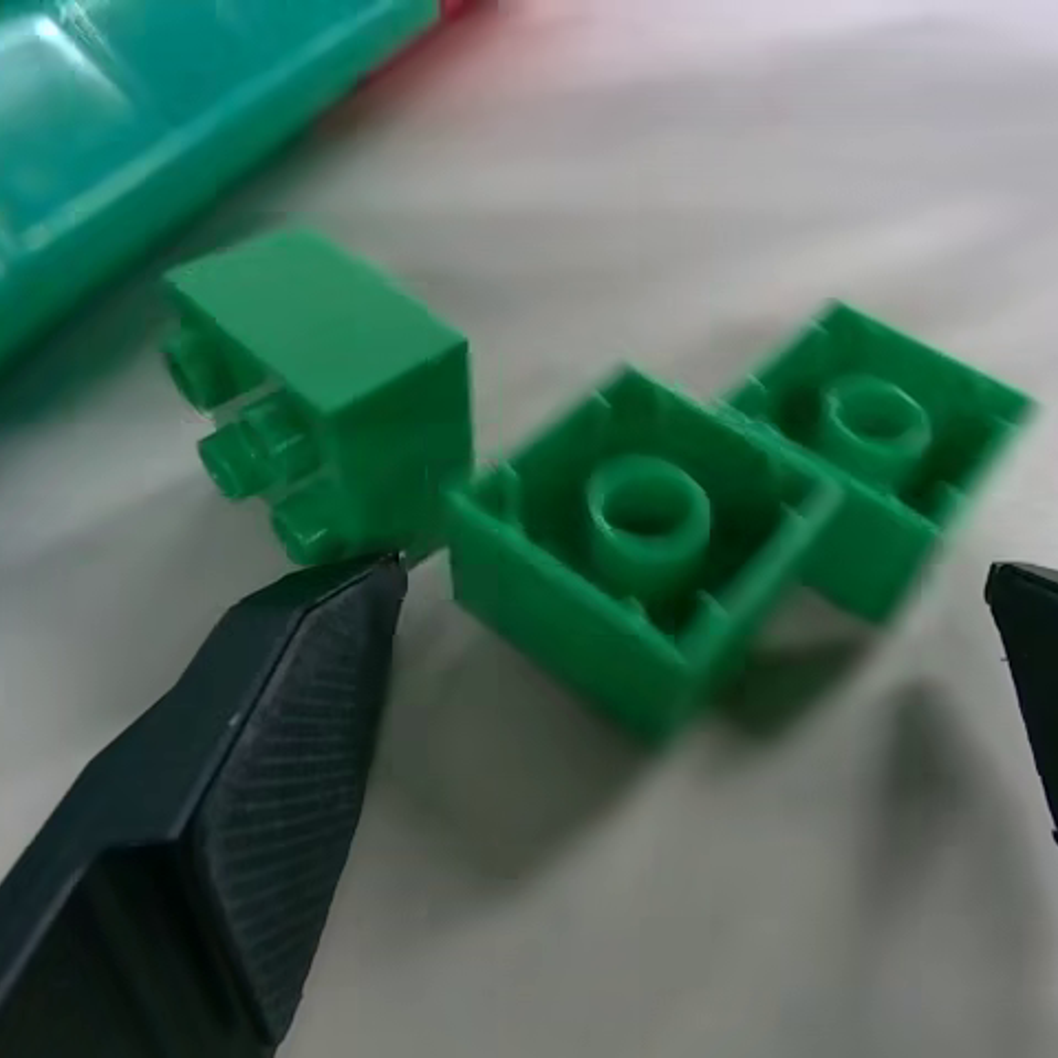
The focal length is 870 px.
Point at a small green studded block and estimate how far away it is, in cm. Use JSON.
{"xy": [327, 375], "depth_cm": 9.7}
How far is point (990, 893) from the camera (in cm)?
9.5
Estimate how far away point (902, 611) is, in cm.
12.1
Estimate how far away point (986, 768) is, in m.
0.105
